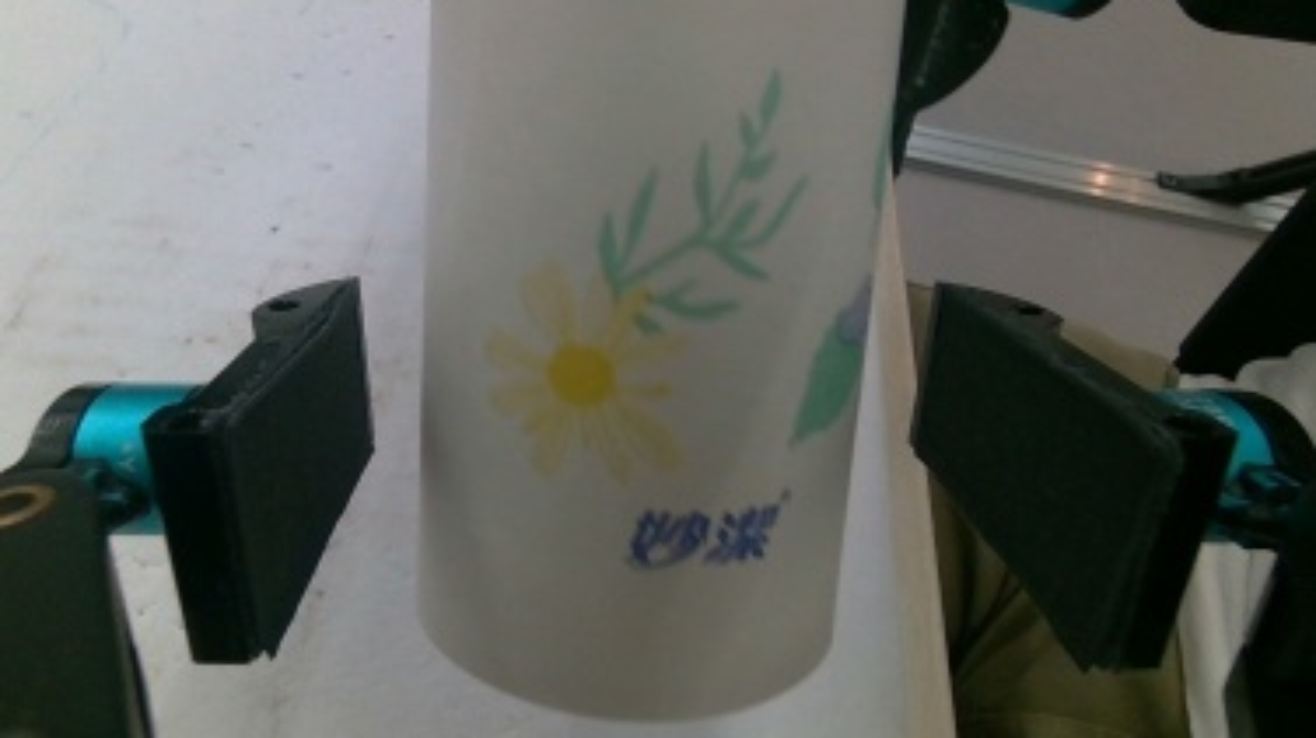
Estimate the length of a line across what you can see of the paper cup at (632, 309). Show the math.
Physical span ≈ 5.1 cm
Edges: (428, 309), (866, 309)
Span in the image = 866 - 428 = 438 px
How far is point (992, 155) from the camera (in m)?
1.142
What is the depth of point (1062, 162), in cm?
114.5
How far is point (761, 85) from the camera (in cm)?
7.6
